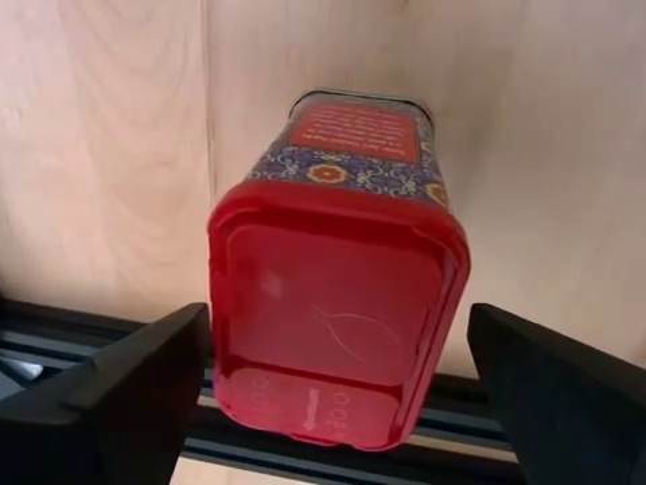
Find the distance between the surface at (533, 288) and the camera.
168mm
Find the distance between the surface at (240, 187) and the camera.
78mm
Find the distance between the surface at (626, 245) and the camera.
154mm
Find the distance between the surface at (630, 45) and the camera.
123mm
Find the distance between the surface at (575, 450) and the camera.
72mm
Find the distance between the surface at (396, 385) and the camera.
88mm
